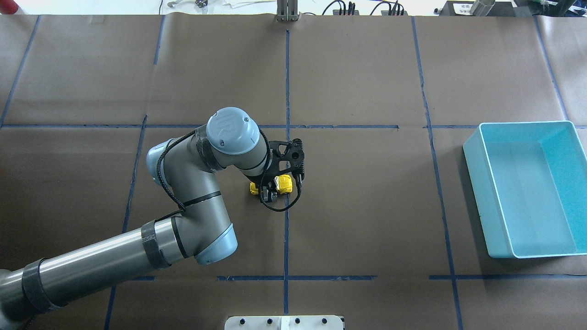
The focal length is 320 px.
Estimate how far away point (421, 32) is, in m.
1.020
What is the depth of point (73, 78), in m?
0.945
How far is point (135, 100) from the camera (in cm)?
92.9
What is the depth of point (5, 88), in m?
0.932
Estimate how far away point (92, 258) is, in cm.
48.7
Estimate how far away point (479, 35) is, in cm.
102.2
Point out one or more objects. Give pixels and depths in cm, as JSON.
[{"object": "turquoise plastic bin", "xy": [528, 179], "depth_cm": 83.9}, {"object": "red fire extinguisher", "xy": [7, 7], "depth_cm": 114.1}, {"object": "aluminium frame post", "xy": [287, 10], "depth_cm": 99.0}]
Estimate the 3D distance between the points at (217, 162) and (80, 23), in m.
0.863
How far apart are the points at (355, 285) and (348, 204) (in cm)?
19.5
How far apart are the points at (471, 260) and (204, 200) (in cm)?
64.8
